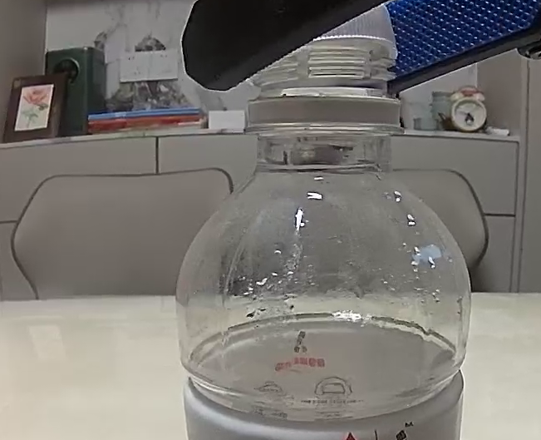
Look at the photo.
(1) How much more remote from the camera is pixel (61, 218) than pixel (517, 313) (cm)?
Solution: roughly 62.8 cm
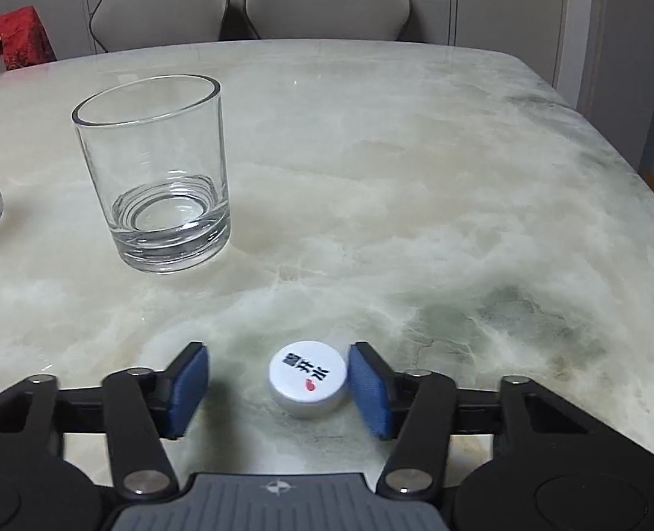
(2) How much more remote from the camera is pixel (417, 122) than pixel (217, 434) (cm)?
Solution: roughly 23.1 cm
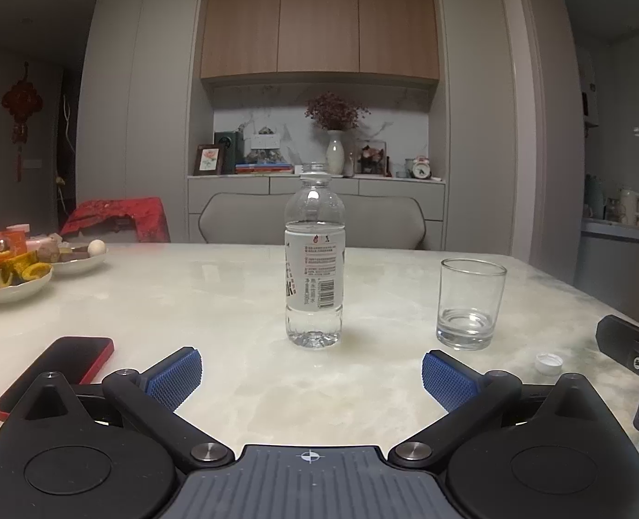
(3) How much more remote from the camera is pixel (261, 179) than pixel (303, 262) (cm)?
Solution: roughly 129.5 cm
